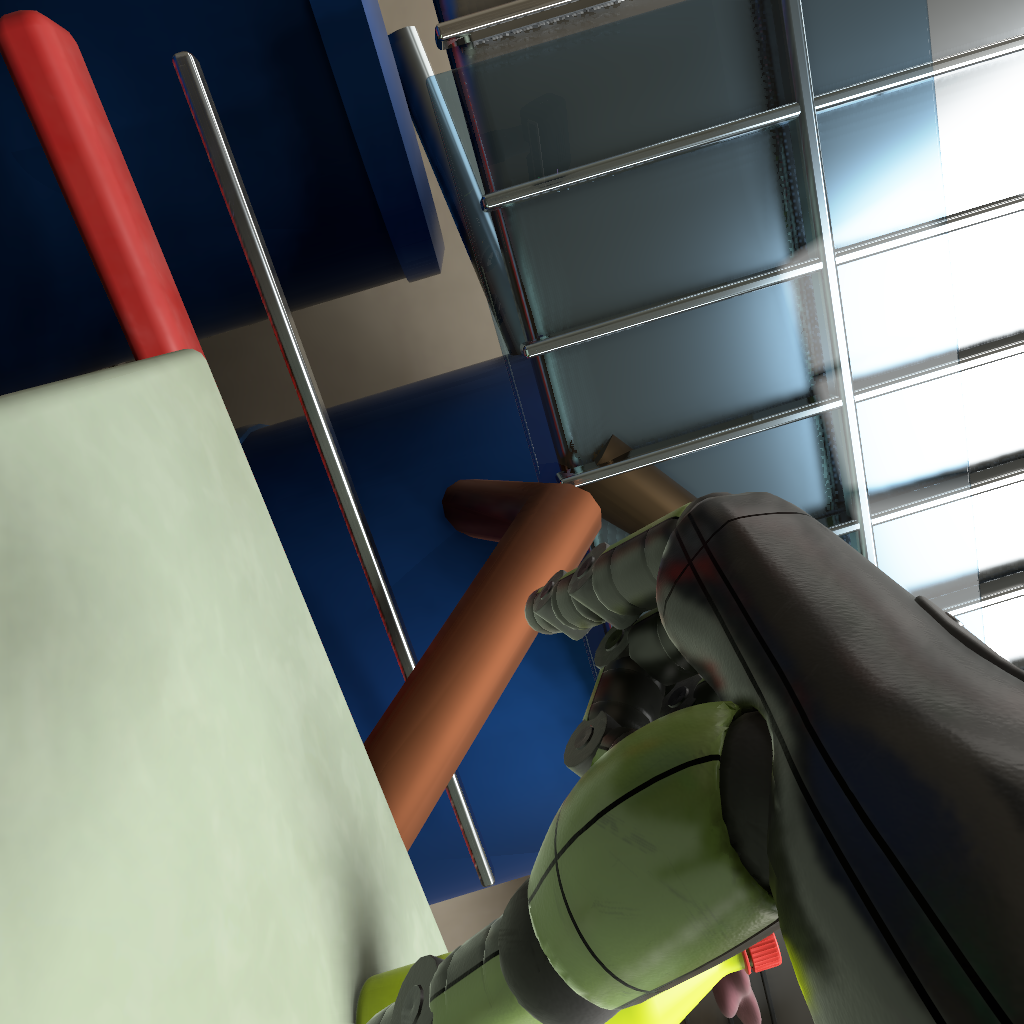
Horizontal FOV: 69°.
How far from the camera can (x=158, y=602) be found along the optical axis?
0.311m

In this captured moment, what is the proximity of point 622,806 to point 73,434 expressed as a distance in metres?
0.271

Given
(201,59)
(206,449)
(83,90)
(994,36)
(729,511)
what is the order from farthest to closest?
(201,59) > (994,36) > (83,90) > (206,449) > (729,511)

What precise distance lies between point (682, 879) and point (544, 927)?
2.7 cm

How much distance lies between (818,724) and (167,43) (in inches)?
43.63

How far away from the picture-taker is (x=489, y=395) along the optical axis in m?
1.129

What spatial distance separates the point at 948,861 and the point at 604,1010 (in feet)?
0.211

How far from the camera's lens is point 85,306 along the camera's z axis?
3.630 ft

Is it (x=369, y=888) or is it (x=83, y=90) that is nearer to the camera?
(x=369, y=888)

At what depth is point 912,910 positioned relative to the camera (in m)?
0.066

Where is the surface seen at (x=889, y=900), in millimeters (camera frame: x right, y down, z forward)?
(34, 35, 68)

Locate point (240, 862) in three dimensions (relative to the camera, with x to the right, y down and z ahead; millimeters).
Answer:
(-115, 148, 315)

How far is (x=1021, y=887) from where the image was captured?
0.203 feet

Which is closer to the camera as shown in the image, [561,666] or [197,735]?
[197,735]

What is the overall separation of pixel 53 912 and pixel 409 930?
1.224 feet

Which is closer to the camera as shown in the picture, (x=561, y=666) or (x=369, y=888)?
(x=369, y=888)

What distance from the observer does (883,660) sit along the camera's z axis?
86mm

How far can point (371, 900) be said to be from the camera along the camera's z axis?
0.464 metres

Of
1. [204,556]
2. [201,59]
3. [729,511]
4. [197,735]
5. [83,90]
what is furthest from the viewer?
[201,59]

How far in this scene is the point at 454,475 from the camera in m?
1.032

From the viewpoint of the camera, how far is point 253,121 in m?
0.961

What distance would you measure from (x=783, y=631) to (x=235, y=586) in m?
0.352

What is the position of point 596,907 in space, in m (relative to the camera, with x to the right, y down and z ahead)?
(0.011, 0.052, 0.098)
